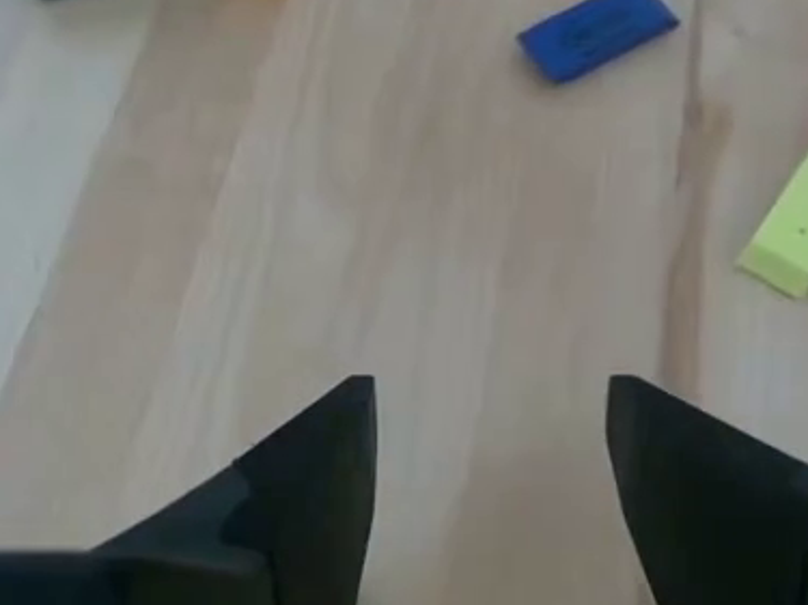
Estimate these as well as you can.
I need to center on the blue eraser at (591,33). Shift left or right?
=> right
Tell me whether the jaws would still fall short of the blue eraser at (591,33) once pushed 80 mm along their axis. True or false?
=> true
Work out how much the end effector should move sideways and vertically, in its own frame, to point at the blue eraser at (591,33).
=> right by 39 mm, up by 56 mm
